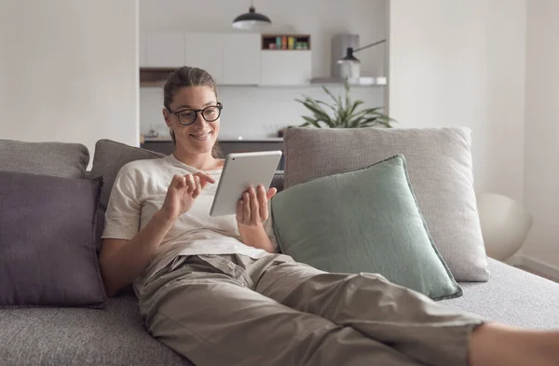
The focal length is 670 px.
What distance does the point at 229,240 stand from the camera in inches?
74.4

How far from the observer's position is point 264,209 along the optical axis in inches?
76.2

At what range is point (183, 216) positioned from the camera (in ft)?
6.54

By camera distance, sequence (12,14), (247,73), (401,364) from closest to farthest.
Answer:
1. (401,364)
2. (12,14)
3. (247,73)

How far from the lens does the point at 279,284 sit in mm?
1644

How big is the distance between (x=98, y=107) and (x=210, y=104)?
2.88 m

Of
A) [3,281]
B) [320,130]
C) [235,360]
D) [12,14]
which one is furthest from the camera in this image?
[12,14]

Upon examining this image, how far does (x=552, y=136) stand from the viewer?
4723 mm

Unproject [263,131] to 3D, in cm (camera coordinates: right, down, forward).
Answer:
(-21, -66, 871)

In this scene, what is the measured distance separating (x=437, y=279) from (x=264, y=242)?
1.71 feet

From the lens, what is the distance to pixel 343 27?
8633 mm

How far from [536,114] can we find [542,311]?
3.43m

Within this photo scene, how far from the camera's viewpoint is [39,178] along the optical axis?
1934mm

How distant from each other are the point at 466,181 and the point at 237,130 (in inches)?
256

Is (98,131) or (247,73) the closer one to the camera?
(98,131)

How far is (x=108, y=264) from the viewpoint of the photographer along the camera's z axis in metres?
1.92

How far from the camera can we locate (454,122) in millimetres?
5031

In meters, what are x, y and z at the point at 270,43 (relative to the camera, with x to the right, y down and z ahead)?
(-0.11, -1.78, 8.55)

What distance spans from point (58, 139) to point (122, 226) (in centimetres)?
304

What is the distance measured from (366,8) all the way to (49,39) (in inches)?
195

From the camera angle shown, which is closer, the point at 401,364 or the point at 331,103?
the point at 401,364

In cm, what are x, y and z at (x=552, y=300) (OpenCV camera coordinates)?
(78, 34, 192)

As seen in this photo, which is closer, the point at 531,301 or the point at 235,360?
the point at 235,360
